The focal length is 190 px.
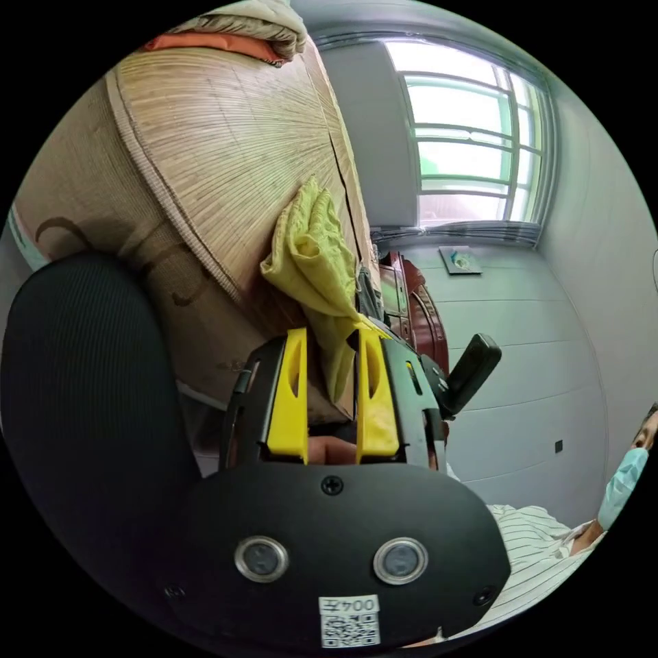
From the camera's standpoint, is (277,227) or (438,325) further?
(438,325)

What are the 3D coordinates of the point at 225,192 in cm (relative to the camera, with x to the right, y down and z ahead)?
(-10.0, -13.5, 13.7)

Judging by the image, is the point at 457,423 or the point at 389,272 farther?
the point at 389,272

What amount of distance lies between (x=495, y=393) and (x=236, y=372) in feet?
7.045

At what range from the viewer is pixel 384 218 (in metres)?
2.482

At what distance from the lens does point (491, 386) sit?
4.820 ft

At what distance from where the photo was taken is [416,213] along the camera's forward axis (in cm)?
235.6

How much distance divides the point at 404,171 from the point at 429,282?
1.526 metres

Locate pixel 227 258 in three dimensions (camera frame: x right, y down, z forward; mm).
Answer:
(-93, -68, 150)

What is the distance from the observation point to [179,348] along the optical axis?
178 mm

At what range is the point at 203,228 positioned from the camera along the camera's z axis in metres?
0.120

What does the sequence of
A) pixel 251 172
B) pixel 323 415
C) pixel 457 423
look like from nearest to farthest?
pixel 251 172
pixel 323 415
pixel 457 423

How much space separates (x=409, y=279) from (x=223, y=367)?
2.456 m

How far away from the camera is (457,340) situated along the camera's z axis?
1823 mm

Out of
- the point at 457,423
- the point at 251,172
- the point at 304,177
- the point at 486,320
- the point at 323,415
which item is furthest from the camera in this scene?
the point at 486,320

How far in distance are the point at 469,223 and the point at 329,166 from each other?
9.504ft

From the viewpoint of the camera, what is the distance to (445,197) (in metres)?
2.134

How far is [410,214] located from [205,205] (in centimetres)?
307.3

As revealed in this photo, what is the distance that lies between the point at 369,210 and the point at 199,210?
287.2cm

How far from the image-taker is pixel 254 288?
18.8cm

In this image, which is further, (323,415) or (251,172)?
(323,415)

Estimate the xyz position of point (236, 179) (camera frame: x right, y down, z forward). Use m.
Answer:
(-0.098, -0.162, 0.147)

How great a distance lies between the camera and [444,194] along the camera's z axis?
2.062 meters
